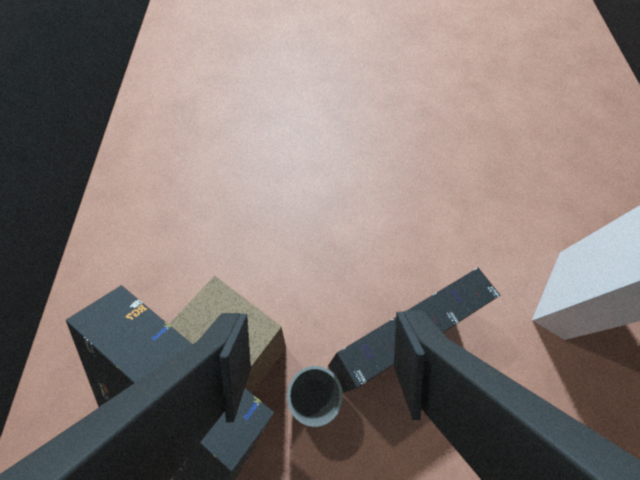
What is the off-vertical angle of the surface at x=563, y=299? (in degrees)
0 degrees
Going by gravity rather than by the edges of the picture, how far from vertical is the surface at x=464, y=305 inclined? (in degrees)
90 degrees
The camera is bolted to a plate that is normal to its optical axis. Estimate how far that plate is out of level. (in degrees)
26 degrees
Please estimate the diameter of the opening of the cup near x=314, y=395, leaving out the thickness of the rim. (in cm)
4.7 cm
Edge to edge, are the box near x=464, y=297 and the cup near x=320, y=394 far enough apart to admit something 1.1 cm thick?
no
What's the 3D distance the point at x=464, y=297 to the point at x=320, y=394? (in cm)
19.1 cm
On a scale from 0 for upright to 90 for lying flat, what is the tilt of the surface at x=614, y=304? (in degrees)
0 degrees
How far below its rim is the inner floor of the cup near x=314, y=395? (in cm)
6.7 cm
